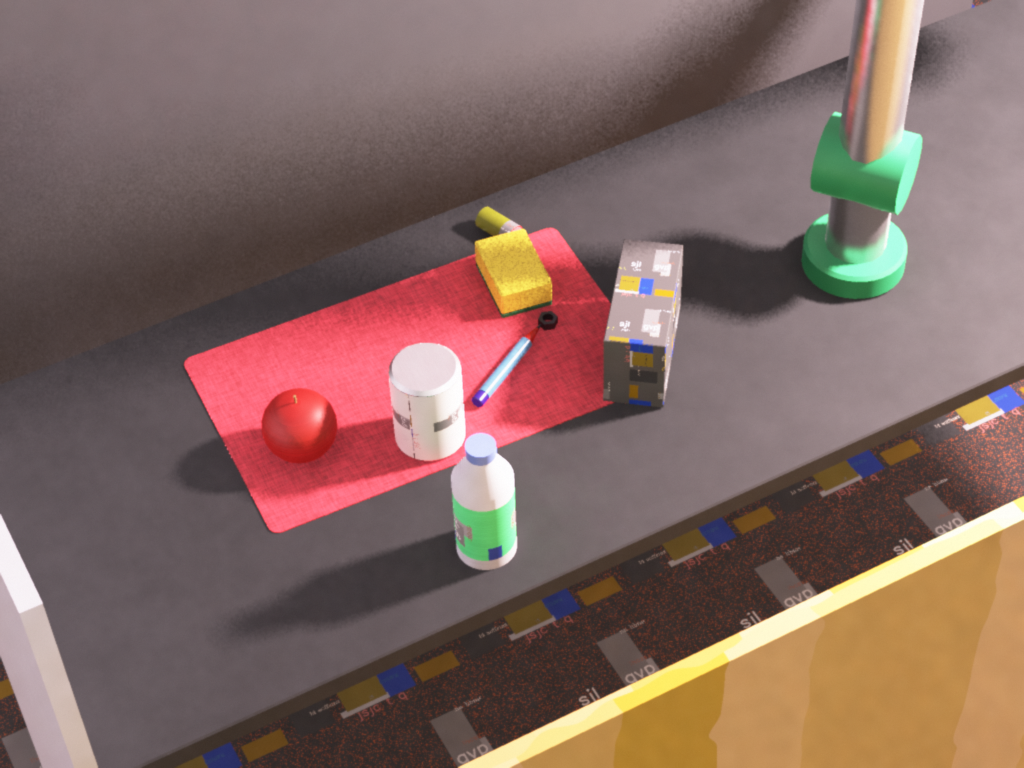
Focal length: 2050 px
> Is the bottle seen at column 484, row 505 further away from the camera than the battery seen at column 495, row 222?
no
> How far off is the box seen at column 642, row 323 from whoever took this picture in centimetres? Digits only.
214
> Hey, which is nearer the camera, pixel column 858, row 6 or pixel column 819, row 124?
pixel column 858, row 6
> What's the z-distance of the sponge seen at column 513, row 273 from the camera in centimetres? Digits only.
228
